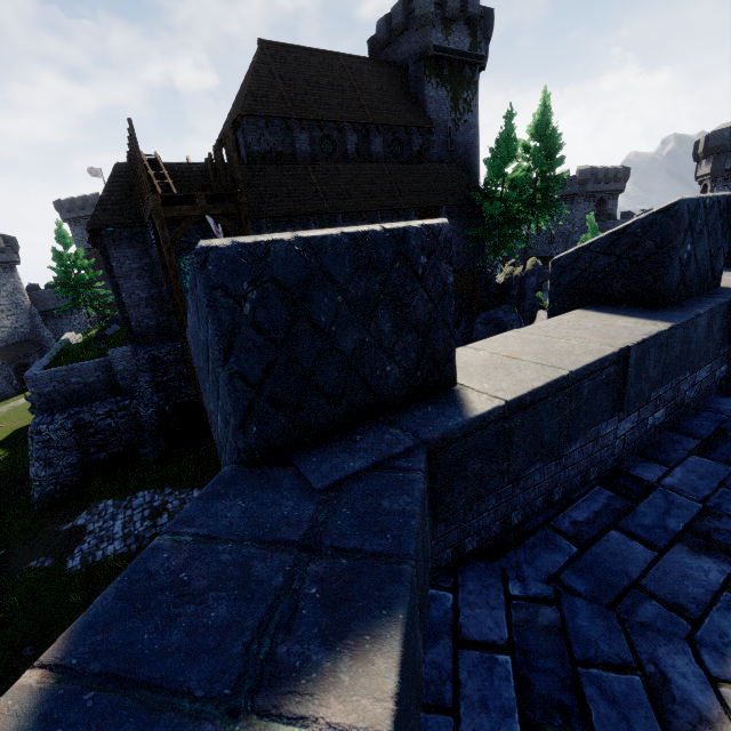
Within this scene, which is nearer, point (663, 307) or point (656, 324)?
point (656, 324)

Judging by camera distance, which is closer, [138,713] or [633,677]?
[138,713]

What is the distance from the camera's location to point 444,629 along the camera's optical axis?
1923mm

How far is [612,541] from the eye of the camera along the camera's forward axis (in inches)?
91.7

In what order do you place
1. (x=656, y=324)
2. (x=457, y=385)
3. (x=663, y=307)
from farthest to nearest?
1. (x=663, y=307)
2. (x=656, y=324)
3. (x=457, y=385)

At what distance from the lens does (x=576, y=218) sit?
48.8 metres

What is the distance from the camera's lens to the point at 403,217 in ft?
86.7

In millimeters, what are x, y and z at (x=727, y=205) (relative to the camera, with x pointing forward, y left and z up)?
(3732, -3692, 1639)

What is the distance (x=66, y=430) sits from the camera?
55.5ft

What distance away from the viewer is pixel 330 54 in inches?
1060

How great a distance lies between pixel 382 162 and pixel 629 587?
3051 cm

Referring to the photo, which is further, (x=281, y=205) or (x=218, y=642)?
(x=281, y=205)

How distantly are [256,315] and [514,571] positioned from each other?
209cm

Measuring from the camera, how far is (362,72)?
90.9ft

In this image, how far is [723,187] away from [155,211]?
4320cm

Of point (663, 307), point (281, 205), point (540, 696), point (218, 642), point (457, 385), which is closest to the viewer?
point (218, 642)

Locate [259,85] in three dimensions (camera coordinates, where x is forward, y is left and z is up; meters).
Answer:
(23.08, 6.67, 17.71)

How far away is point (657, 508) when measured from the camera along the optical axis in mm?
2529

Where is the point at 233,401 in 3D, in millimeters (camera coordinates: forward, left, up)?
(1597, 576, -157)

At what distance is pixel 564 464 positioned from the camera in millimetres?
2617

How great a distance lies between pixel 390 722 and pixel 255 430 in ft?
3.74

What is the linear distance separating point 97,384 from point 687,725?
22.1m

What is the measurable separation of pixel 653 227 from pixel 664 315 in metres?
0.87
